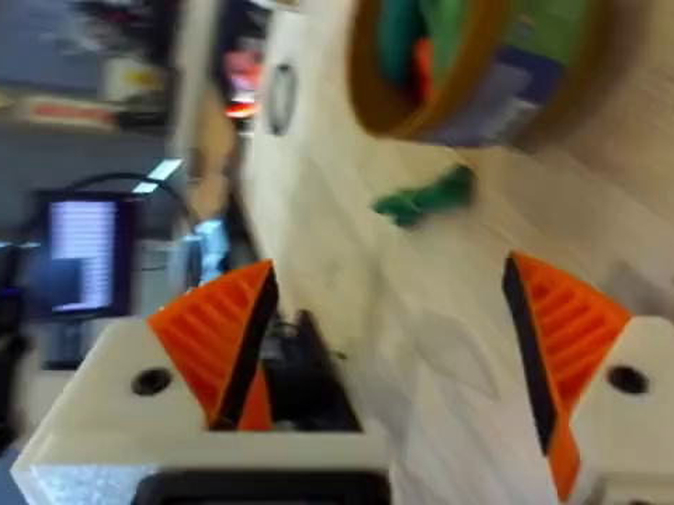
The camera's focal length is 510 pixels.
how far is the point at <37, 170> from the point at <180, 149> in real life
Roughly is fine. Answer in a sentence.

It comes to 3 feet.

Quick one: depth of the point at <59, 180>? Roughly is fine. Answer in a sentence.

That's 10 feet.

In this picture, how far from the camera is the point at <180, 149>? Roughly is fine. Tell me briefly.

9 feet or so.

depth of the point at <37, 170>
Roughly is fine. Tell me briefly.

10 feet from the camera.

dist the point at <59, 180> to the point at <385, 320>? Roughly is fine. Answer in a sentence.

It comes to 10 feet.

